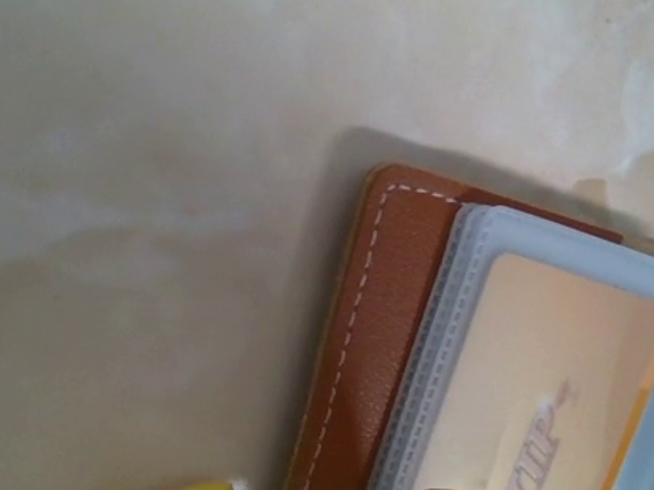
Where along the depth axis is the surface at 650,93, counting from the camera?
A. 0.122 m
B. 0.060 m
A
Is the surface at 311,16 at less than 0.04 m from the camera?
A. No
B. Yes
A
In the actual world, the surface at 287,414 is how far from the surface at 650,93?
A. 0.021 m
B. 0.035 m
C. 0.092 m
D. 0.056 m
C
Estimate the distance from the camera to the surface at 476,390.
A. 0.385 m
B. 0.757 m
C. 0.196 m
D. 0.100 m
D
